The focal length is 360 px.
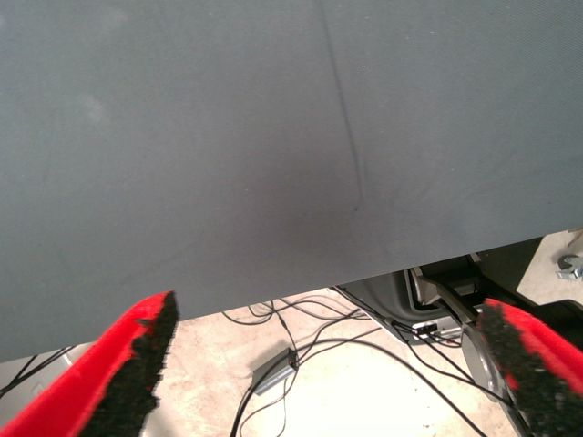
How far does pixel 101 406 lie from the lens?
0.207ft

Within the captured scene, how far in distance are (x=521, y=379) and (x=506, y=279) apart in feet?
3.490

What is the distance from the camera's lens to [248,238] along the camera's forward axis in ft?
0.924

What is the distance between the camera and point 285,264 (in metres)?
0.292

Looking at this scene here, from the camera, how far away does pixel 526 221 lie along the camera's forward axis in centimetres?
29.0

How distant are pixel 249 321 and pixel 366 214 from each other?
127.0 centimetres

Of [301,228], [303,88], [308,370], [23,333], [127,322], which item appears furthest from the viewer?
[308,370]

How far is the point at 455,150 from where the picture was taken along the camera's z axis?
0.263 m

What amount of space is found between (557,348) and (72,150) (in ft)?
0.950

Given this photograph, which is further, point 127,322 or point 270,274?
point 270,274

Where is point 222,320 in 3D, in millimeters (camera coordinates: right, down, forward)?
(-305, 395, 1450)

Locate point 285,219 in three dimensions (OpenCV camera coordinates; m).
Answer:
(-0.009, -0.003, 0.277)

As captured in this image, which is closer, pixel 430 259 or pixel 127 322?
pixel 127 322

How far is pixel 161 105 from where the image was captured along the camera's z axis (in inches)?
9.48

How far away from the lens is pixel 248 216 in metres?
0.274

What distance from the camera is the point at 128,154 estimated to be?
25.3 centimetres

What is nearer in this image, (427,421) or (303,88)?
(303,88)

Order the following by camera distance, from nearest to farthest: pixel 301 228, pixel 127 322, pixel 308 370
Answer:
pixel 127 322
pixel 301 228
pixel 308 370

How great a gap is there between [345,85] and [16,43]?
0.213 metres

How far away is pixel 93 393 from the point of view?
0.063m

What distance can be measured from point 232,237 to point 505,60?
232 millimetres

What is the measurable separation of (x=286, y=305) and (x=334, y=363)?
0.359 meters

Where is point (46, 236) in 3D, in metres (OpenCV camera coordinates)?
(-0.197, 0.010, 0.276)
